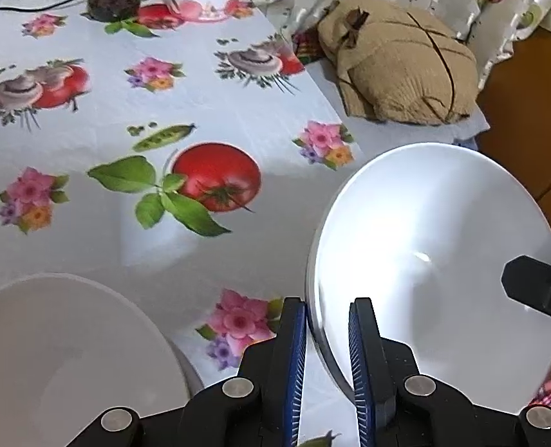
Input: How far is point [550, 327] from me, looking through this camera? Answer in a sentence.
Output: Along the camera's viewing axis, point [550, 327] is 13.3 centimeters out.
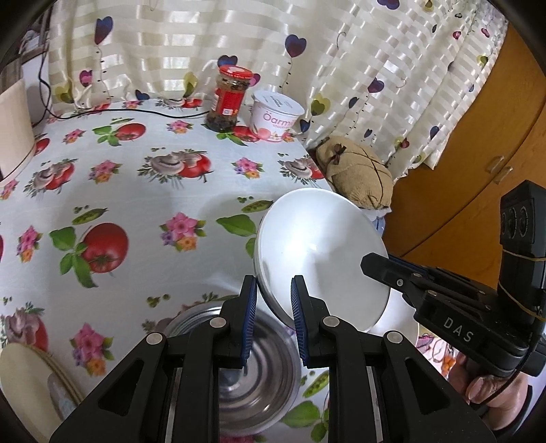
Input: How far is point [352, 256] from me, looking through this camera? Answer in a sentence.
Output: Along the camera's viewing axis, point [352, 256] is 17.2 centimeters out.
